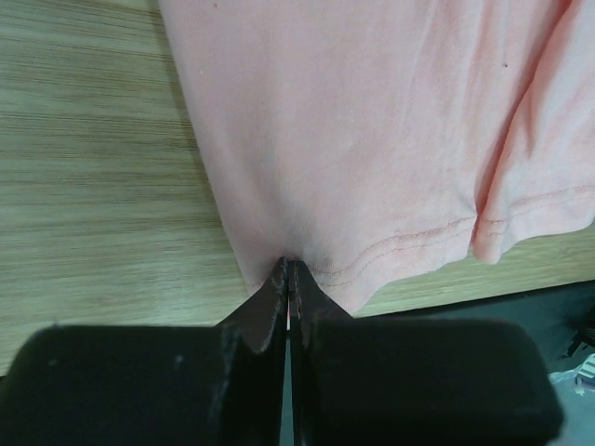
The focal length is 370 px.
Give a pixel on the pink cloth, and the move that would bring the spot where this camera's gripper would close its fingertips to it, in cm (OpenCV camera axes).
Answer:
(372, 139), offset (3.1, -5.0, -1.2)

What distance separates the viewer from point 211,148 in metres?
0.116

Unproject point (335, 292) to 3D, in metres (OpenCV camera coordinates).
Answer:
(0.017, 0.031, 0.167)

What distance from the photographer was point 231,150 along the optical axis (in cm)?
11.9

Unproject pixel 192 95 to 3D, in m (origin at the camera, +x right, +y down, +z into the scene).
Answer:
(-0.031, -0.038, 0.105)

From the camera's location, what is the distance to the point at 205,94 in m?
0.107

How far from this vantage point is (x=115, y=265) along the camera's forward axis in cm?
12.6

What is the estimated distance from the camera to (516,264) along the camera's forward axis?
0.216 meters

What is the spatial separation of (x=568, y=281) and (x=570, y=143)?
12.4 cm

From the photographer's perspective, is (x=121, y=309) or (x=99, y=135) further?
(x=121, y=309)

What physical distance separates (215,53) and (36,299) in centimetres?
10.1

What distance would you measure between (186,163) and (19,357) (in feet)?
0.298

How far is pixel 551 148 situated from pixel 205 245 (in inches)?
6.35

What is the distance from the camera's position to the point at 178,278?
13.8cm

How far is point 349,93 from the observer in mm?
124

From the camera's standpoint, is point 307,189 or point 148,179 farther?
point 307,189

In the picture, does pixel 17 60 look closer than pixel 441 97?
Yes

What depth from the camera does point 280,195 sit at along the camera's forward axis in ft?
0.442
